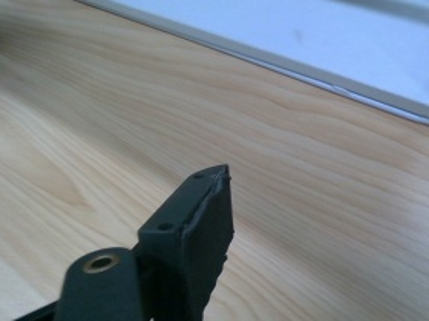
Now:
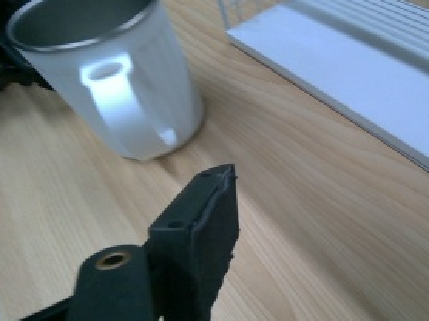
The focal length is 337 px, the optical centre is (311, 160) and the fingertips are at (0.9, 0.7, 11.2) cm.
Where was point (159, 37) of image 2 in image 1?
out of view
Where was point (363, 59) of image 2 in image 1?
out of view
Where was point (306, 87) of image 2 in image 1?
[106, 5]
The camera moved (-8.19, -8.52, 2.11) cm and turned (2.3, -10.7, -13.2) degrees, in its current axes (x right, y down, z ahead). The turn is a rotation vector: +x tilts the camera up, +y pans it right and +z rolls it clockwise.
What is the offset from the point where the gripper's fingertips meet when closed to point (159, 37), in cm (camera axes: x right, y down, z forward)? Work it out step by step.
Same point in image 1: out of view, so can't triangulate
Depth ≈ 20.4 cm
Right of the camera = (x - centre x) * depth / focal length = (159 - 311) * 20.4 / 337 = -9.2 cm
Down from the camera = (y - centre y) * depth / focal length = (37 - 160) * 20.4 / 337 = -7.4 cm
Offset = (right, down, depth) - fingertips = (-9.2, -7.4, 20.4) - (0.9, 0.7, 11.2) = (-10.1, -8.1, 9.2) cm
Between the fingers? no
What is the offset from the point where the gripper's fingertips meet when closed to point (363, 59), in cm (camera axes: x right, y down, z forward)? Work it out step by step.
Same point in image 1: out of view, so can't triangulate
Depth ≈ 28.5 cm
Right of the camera = (x - centre x) * depth / focal length = (363 - 311) * 28.5 / 337 = 4.4 cm
Down from the camera = (y - centre y) * depth / focal length = (59 - 160) * 28.5 / 337 = -8.5 cm
Offset = (right, down, depth) - fingertips = (4.4, -8.5, 28.5) - (0.9, 0.7, 11.2) = (3.5, -9.2, 17.3) cm
Between the fingers? no
